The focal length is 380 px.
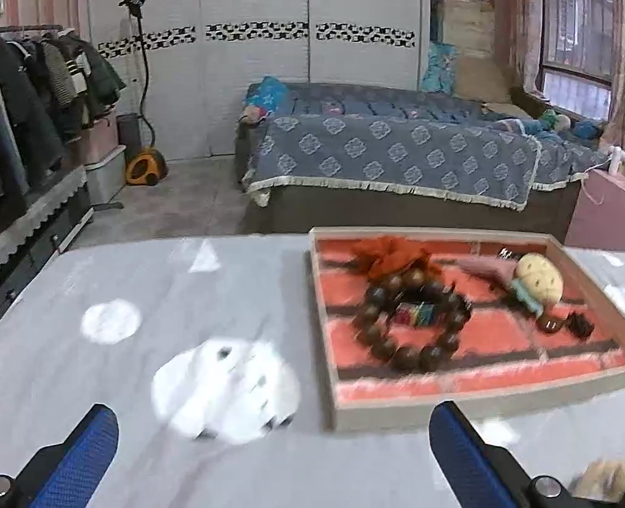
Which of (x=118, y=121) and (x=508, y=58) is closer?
(x=118, y=121)

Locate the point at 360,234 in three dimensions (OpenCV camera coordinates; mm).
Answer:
(54, -22, 430)

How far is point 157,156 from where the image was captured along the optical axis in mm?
2882

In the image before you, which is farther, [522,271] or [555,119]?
[555,119]

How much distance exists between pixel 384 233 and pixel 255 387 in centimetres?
24.3

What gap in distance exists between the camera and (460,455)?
0.270ft

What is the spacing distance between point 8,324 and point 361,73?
11.427 ft

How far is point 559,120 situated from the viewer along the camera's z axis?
2501 mm

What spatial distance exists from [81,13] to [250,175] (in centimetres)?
275.2

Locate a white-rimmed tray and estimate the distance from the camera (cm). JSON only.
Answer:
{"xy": [487, 411], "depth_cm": 23.8}

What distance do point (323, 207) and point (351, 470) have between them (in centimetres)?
143.2

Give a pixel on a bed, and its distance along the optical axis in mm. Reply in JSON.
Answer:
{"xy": [395, 162], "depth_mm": 1530}

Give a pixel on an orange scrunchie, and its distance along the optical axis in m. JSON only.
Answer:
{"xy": [395, 254], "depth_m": 0.366}

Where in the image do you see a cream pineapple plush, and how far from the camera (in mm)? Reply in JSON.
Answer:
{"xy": [540, 279], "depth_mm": 350}

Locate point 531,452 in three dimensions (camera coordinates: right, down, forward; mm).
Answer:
(165, 136, 217)

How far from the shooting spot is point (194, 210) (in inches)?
94.31

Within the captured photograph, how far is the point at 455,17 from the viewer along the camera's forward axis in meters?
3.030

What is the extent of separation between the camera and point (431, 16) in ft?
9.943

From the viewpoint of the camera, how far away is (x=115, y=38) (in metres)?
2.699

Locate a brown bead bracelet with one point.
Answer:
[407, 322]

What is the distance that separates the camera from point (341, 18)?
2937mm

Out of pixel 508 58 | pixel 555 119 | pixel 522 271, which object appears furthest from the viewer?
pixel 508 58
